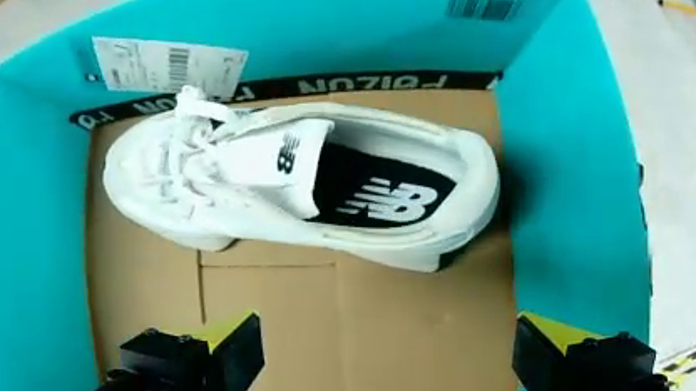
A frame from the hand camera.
The real width of the white shoe at 301,186 is roughly 7.0cm.
As far as I can tell, the white shoe at 301,186 is 16.1cm from the camera.
